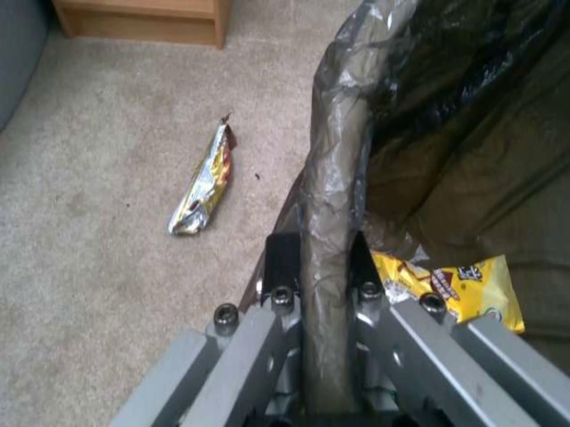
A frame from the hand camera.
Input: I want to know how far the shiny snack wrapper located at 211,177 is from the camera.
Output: It's about 19.3 inches away.
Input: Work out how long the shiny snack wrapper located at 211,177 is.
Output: 7.3 inches or so.
